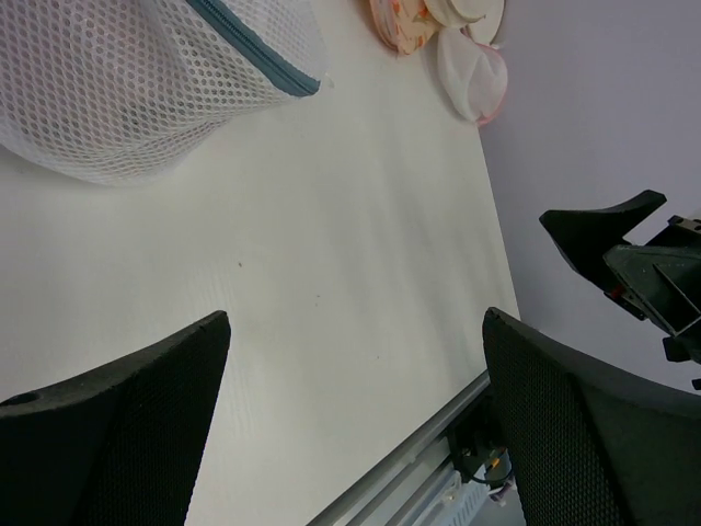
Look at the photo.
Find the left/right offset of the bag at [115, 87] relative to the tips of the gripper. Report lengths in centimetres.
=> Left 10.1 cm
How far away along the pointing direction is the bag at [115, 87] from the gripper fingertips (centimetres)?
=> 9.4 cm
